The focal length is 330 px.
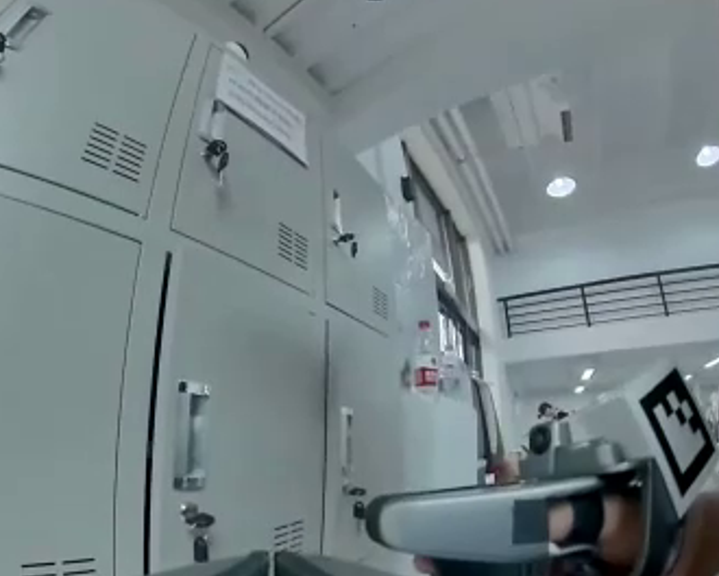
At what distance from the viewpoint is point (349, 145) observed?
5.943 feet

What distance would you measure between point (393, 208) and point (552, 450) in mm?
969

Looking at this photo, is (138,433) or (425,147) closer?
(138,433)

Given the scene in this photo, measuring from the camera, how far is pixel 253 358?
38.8 cm

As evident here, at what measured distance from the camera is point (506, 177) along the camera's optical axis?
17.839ft

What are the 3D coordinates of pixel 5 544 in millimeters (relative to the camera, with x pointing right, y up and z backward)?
(-259, -177, -99)

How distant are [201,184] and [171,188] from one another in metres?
0.052

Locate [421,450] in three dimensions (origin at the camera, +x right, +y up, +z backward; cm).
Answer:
(16.0, -36.3, -71.5)

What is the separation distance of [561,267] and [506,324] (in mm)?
1363

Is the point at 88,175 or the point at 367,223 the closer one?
the point at 88,175

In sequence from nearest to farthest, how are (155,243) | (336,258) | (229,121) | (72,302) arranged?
(72,302) → (155,243) → (229,121) → (336,258)

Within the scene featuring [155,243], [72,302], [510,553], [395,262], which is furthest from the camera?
[395,262]

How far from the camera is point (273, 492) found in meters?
0.347

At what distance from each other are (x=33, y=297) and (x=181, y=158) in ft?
0.871

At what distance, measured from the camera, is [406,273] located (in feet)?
3.437

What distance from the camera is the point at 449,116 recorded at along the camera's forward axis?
175.24 inches

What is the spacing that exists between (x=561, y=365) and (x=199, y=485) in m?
6.170

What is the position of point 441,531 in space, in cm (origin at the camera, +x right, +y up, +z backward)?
(4.1, -9.9, -11.8)

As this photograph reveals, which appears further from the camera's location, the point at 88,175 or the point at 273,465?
the point at 273,465

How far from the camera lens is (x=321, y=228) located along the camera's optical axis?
0.636m

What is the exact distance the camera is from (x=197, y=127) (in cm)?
43.6

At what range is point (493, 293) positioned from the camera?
6.173 m

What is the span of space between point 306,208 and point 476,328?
5.219 meters
